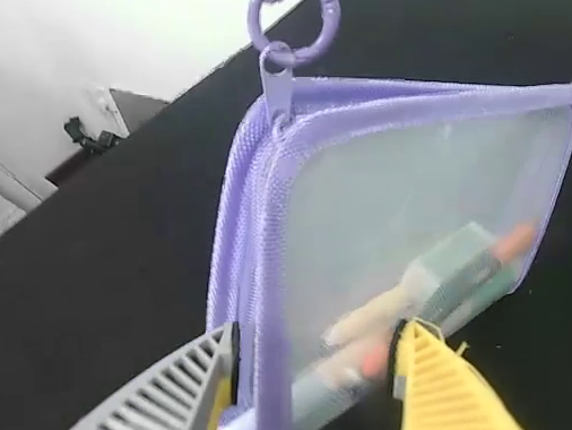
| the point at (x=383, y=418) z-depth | 28.1 cm. |
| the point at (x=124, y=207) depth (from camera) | 45.7 cm. |
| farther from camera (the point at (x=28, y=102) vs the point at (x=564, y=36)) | The point at (x=28, y=102). |
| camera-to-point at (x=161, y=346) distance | 34.9 cm. |
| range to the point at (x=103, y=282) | 40.3 cm. |
